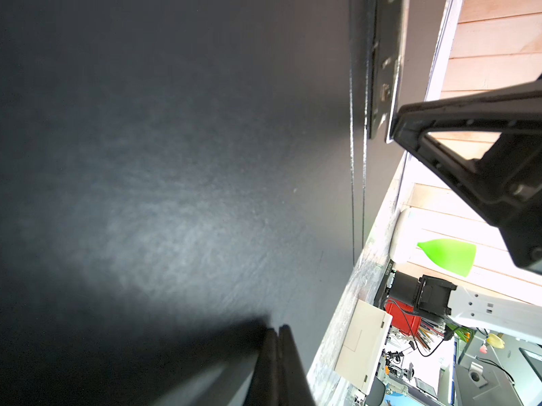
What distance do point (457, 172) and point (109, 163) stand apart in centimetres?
16.2

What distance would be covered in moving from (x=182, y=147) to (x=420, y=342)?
1031 mm

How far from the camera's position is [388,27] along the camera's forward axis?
0.302 feet

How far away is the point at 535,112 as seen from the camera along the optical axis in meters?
0.098

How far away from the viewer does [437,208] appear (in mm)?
718

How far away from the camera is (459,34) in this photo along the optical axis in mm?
551

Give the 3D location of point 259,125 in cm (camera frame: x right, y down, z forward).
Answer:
(-0.3, -1.8, 5.7)

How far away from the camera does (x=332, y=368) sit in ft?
0.834

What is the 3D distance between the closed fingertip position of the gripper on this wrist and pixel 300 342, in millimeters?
50

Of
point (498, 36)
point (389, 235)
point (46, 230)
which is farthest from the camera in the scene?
point (498, 36)

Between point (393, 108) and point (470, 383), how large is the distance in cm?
114.1

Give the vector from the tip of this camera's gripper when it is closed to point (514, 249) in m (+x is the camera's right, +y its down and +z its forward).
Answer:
(0.129, -0.030, 0.025)

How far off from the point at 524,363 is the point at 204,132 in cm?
119.7

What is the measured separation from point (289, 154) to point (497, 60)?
75.9 cm

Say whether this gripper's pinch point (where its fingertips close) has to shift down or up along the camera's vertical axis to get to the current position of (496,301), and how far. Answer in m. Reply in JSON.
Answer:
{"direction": "down", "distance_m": 0.109}

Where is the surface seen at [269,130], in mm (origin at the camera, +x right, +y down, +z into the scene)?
(0, -18, 60)

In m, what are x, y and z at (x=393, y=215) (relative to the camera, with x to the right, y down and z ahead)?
(0.206, 0.020, 0.376)

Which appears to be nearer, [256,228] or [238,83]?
[238,83]

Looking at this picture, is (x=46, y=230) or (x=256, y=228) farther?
(x=256, y=228)

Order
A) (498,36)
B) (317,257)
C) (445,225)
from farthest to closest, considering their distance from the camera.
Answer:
(445,225) → (498,36) → (317,257)

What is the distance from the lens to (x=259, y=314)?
84mm

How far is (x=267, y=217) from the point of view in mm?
72

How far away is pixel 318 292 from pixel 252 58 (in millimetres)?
120

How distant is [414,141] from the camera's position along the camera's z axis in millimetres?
133

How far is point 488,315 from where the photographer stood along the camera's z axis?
38.6 centimetres

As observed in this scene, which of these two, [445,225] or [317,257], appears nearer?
[317,257]

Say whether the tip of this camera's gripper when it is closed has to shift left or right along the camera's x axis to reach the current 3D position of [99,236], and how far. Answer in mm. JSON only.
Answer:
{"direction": "left", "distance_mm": 28}
